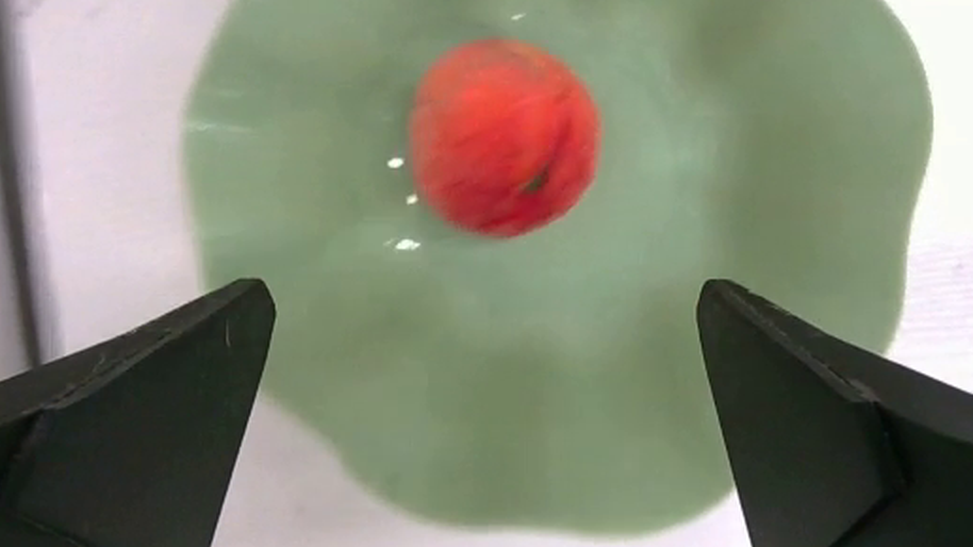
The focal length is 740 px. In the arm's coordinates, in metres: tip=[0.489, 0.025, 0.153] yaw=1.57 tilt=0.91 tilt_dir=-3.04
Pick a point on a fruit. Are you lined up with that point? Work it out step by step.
Fruit: at (504, 134)
Where the gripper would land if lowered vertically: (540, 265)
Gap right in the picture ≈ -0.006 m
Gap up in the picture ≈ 0.044 m
Picture right, in the arm's axes = (cos(yaw), sin(yaw)) = (cos(1.57), sin(1.57)) = (0.001, 1.000)
Picture up, in the arm's axes = (-sin(yaw), cos(yaw)) = (-1.000, 0.001)
Move = gap right × picture right + gap up × picture up = -0.006 × (0.001, 1.000) + 0.044 × (-1.000, 0.001) = (-0.044, -0.006) m
Target = tip + move = (0.489, 0.025) + (-0.044, -0.006) = (0.445, 0.019) m
Distance to move = √((-0.044)² + (-0.006)²) = 0.044 m
Lined up (within 0.02 m)? 0.044 ≥ 0.02, so no
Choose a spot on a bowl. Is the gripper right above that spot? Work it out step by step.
Bowl: at (775, 131)
Where the gripper would land if lowered vertically: (540, 265)
Gap right in the picture ≈ 0.084 m
Gap up in the picture ≈ 0.048 m
Picture right, in the arm's axes = (cos(yaw), sin(yaw)) = (cos(1.57), sin(1.57)) = (0.001, 1.000)
Picture up, in the arm's axes = (-sin(yaw), cos(yaw)) = (-1.000, 0.001)
Move = gap right × picture right + gap up × picture up = 0.084 × (0.001, 1.000) + 0.048 × (-1.000, 0.001) = (-0.048, 0.084) m
Target = tip + move = (0.489, 0.025) + (-0.048, 0.084) = (0.441, 0.109) m
Distance to move = √((-0.048)² + 0.084²) = 0.097 m
Lined up (within 0.02 m)? 0.097 ≥ 0.02, so no
